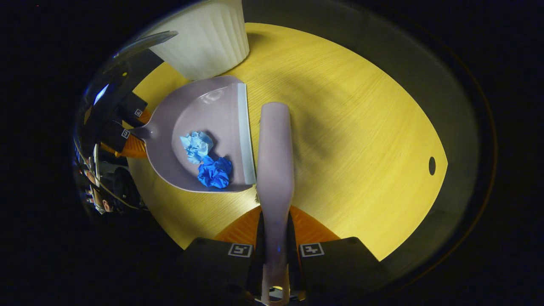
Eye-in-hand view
From where the picture was taken, the point at <208, 184> is about 7.0 inches away.
The point at <212, 138> and the point at <301, 164> sit about 5.8 inches from each other.
The direct distance between the point at <208, 184> and the point at <194, 90> works out to 7.8 inches.
The direct distance between the point at <210, 87> and the point at <248, 176> works out to 7.8 inches.
The camera sees the point at <212, 138> at a depth of 8.0 inches.
The distance from the camera to the point at <210, 87> is 8.1 inches.
